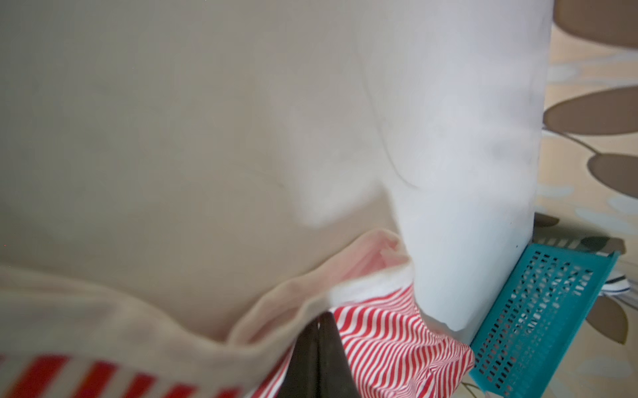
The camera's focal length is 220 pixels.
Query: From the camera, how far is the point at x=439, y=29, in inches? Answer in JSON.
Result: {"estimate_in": 3.3}
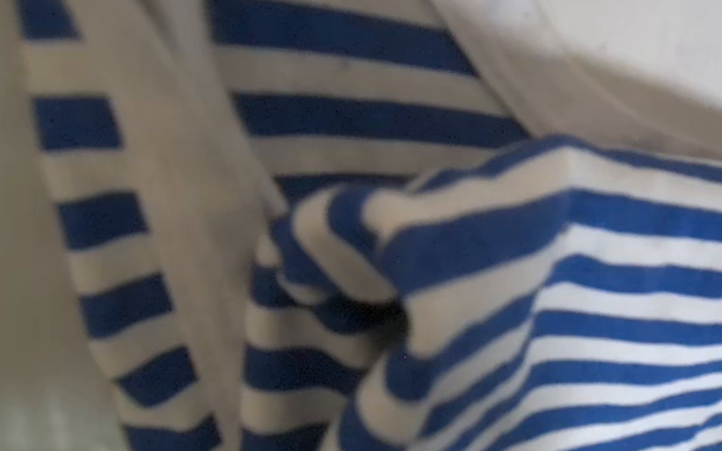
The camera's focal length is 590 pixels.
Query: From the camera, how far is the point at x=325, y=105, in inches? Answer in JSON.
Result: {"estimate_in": 2.8}
